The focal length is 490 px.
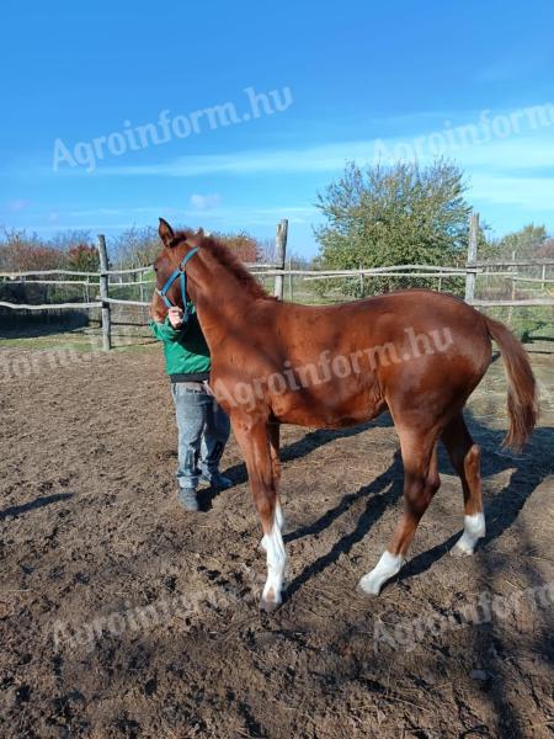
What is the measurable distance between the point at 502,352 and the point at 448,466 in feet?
6.47

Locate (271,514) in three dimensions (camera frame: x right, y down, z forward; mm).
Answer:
(-32, 831, 2822)

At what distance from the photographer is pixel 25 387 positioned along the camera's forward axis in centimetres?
764

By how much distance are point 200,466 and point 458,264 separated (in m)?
13.9

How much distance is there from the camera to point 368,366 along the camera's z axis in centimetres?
275

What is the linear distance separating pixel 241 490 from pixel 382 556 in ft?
4.90

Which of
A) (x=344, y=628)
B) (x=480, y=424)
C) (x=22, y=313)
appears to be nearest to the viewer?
(x=344, y=628)

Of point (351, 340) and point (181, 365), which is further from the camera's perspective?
point (181, 365)

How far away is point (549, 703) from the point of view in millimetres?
2008

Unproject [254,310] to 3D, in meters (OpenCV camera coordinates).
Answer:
(-0.14, -0.37, 3.07)

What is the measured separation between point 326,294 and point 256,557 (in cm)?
1429

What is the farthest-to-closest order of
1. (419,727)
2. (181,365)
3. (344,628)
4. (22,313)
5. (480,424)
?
1. (22,313)
2. (480,424)
3. (181,365)
4. (344,628)
5. (419,727)

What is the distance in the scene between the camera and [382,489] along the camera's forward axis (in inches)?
160

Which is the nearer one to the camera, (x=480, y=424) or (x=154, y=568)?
(x=154, y=568)

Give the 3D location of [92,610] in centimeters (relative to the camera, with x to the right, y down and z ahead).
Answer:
(-97, 127, 259)

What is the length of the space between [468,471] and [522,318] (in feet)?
38.9

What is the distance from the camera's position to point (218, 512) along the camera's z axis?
3686mm

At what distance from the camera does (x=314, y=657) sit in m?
2.27

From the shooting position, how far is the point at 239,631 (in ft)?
8.06

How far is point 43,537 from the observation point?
3336 mm

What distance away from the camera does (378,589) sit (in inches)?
108

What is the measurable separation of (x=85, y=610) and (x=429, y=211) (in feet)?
50.6

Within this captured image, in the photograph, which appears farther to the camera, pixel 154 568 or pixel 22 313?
pixel 22 313
